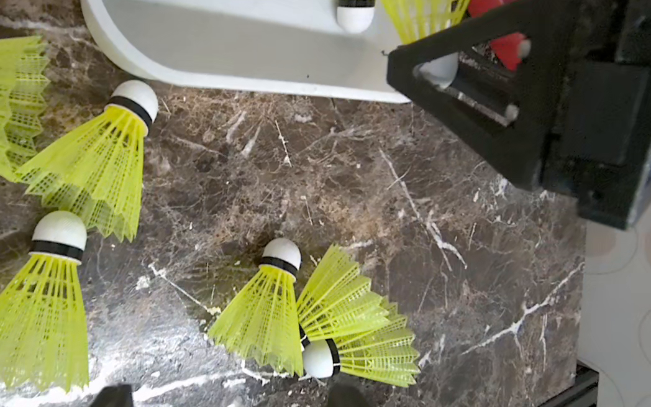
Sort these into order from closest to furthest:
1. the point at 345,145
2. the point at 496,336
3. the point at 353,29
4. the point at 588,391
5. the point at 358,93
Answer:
the point at 358,93, the point at 353,29, the point at 345,145, the point at 496,336, the point at 588,391

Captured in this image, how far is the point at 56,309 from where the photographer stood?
17.7 centimetres

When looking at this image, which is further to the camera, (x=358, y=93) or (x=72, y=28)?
(x=358, y=93)

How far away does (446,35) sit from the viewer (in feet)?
0.603

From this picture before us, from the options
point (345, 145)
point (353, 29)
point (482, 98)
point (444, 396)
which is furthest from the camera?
point (444, 396)

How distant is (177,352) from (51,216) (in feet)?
0.399

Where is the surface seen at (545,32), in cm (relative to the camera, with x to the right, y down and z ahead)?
(6.9, -5.3, 15.2)

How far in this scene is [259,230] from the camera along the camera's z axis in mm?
300

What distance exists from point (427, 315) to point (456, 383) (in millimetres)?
93

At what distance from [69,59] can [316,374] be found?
0.266 metres

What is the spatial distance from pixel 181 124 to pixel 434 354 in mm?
336

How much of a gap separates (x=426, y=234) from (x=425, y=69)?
0.235 meters

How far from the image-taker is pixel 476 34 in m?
0.173

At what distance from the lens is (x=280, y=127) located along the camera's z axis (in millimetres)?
301

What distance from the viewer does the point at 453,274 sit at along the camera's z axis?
464mm

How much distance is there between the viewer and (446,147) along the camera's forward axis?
0.434 metres

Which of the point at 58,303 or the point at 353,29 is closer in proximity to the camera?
the point at 58,303

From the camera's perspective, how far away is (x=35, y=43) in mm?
156

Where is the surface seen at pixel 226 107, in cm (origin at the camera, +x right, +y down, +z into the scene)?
(-6.7, -6.0, 26.9)

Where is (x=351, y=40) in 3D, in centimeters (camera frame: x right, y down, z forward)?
(1.8, -12.1, 33.3)

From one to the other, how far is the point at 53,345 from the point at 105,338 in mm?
67

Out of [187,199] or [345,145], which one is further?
[345,145]

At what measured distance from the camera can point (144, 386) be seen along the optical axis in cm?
25.4
